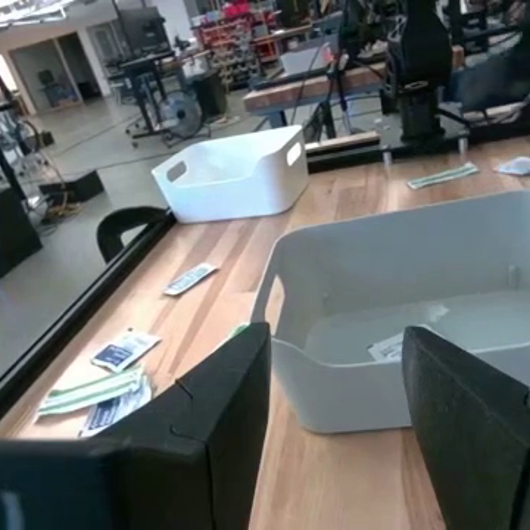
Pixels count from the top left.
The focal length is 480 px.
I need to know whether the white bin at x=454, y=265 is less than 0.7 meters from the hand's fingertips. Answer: yes
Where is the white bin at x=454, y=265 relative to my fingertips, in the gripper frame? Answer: right 0.106 meters / down 0.068 meters / forward 0.252 meters
